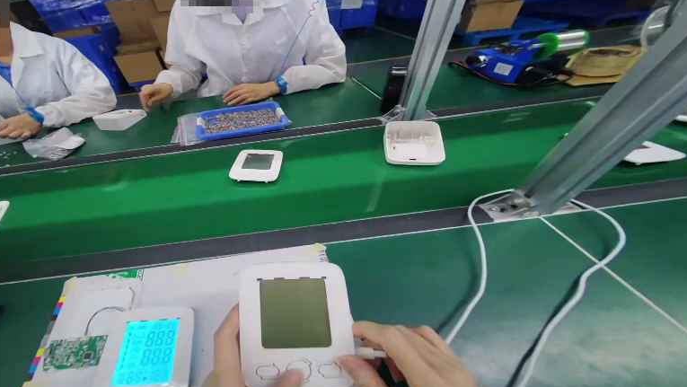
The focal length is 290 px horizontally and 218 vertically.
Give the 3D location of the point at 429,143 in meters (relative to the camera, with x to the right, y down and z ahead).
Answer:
(0.158, -0.132, 0.623)

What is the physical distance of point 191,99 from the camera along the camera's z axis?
0.942 metres

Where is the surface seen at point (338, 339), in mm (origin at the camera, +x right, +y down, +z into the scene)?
(-7, 160, 259)

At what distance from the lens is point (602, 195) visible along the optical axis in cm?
57.8

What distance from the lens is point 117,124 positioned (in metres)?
0.638

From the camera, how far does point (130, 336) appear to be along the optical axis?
27.9 cm

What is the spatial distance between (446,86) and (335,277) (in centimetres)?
99.2

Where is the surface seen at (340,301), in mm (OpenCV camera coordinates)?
(-5, 123, 267)

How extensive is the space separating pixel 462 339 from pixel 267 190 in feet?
1.152

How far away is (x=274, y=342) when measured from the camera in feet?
0.985

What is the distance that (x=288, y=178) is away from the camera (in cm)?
53.1

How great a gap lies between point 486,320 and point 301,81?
78.5cm

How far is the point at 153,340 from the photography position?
28.1 centimetres

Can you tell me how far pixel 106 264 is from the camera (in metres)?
0.332

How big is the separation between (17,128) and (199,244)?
2.489 ft

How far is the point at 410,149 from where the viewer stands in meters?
0.608

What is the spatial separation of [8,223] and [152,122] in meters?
0.542

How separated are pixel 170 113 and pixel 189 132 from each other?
1.170ft
